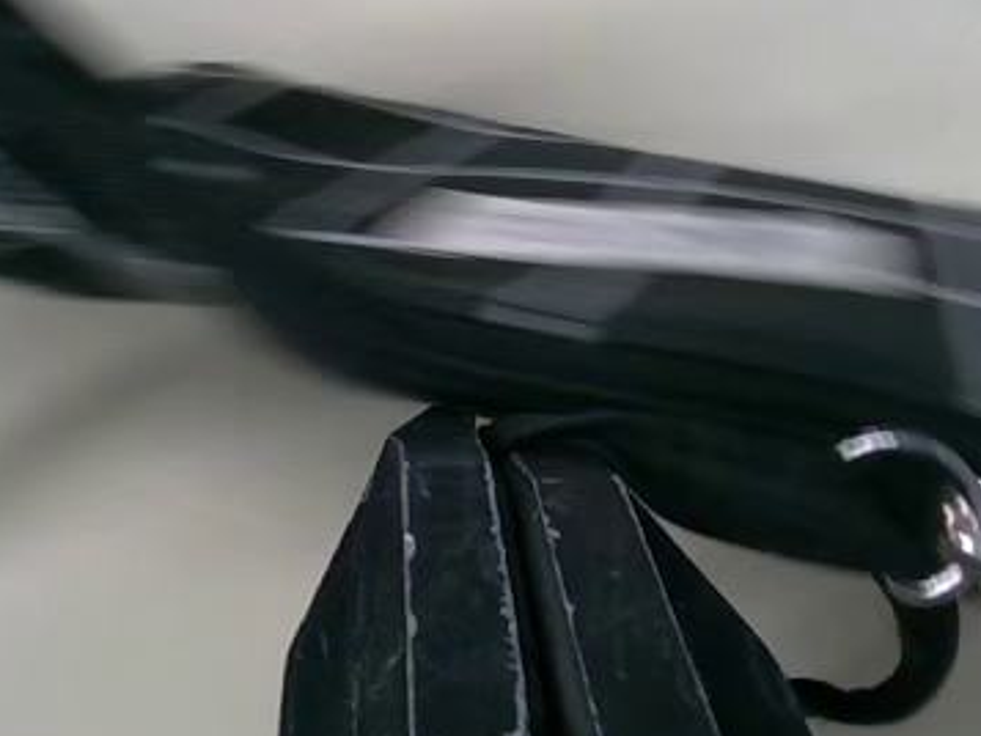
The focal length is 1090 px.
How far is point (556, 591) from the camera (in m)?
0.067
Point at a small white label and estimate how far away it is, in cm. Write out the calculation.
Pixel: (603, 234)
Edges: (391, 214), (914, 258)
Size in the image = sqrt((914 - 391)^2 + (258 - 214)^2) = 525 px
Actual size ≈ 5.2 cm
Distance from the camera = focal length * actual size / size in the image = 1090 * 5.2 / 525 = 10.8 cm
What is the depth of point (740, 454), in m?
0.089
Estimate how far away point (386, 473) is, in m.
0.082
